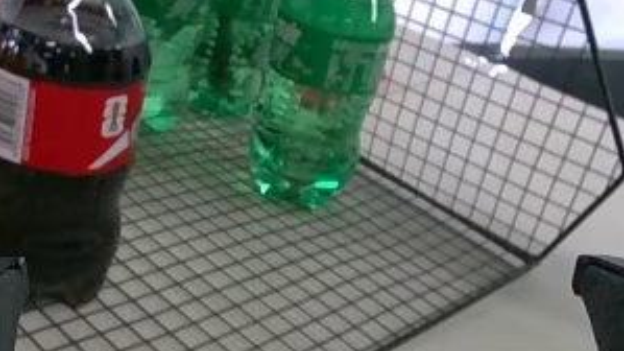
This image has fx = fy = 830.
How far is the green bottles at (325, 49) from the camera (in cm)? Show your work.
Actual span ≈ 5.6 cm
Edges: (275, 36), (384, 65)
Span in pixels = sqrt((384 - 275)^2 + (65 - 36)^2) = 113 px
Depth = focal length * actual span / span in pixels = 830 * 5.6 / 113 = 41.1 cm
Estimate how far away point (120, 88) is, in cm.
28.1
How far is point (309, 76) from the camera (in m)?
0.40
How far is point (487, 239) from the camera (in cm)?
46.1
